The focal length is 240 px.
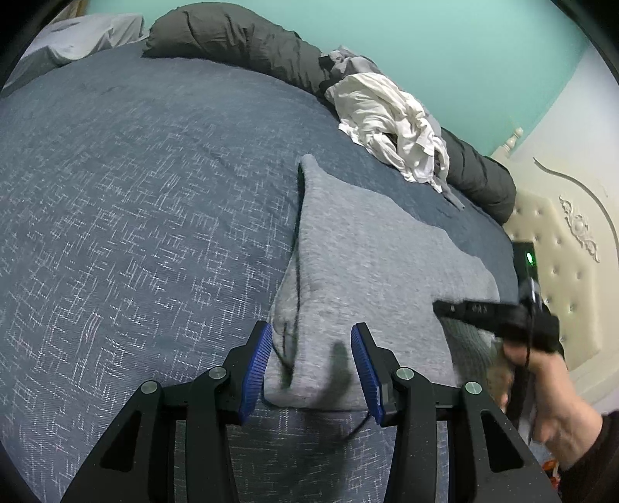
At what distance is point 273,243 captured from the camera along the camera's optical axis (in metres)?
0.215

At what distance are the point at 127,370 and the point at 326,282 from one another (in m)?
0.150

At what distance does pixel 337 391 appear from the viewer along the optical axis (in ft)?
0.426

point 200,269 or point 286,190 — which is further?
point 286,190

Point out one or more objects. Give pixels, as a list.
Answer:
- dark sleeve (596, 461)
- black cable (529, 346)

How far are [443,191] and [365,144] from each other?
369mm

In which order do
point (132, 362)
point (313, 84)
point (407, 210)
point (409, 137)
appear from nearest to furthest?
point (132, 362)
point (407, 210)
point (409, 137)
point (313, 84)

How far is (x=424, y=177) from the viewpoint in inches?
24.09

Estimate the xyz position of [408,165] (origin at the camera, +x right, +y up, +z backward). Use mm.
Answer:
(264, 273, -567)

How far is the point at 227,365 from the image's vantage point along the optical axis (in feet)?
0.266

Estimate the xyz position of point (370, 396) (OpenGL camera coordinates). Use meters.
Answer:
(0.022, -0.047, -0.076)

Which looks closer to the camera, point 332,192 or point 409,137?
point 332,192

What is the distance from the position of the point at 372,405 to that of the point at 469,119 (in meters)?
1.437

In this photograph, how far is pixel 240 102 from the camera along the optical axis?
376 millimetres

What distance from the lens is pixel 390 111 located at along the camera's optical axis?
49.6cm

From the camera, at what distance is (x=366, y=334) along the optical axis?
107mm

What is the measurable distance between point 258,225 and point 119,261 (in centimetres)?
12.8

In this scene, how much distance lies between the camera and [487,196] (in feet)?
2.781
